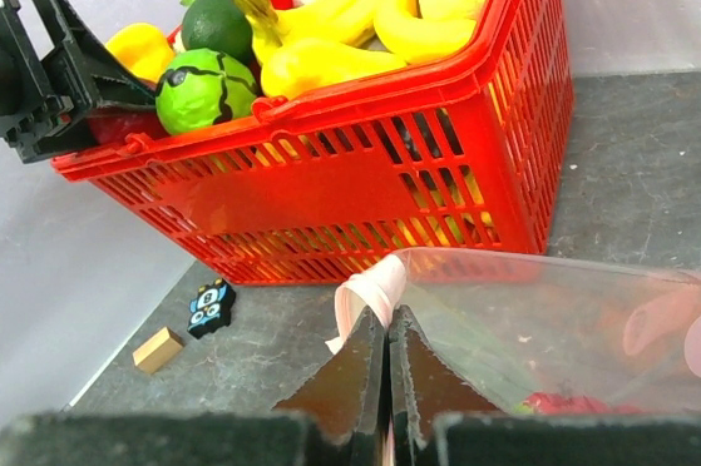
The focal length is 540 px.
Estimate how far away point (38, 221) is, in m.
0.670
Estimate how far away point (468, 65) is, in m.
0.291
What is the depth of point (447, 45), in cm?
37.7
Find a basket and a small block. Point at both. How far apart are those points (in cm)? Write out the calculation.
Basket: at (409, 158), depth: about 36.9 cm
Small block: at (162, 347), depth: about 62.3 cm
Difference in the image plane: about 32.7 cm
Depth difference = 62.3 - 36.9 = 25.4 cm
Straight-line distance = sqrt(difference in the image plane^2 + depth difference^2) = sqrt(32.7^2 + 25.4^2) = 41.4 cm
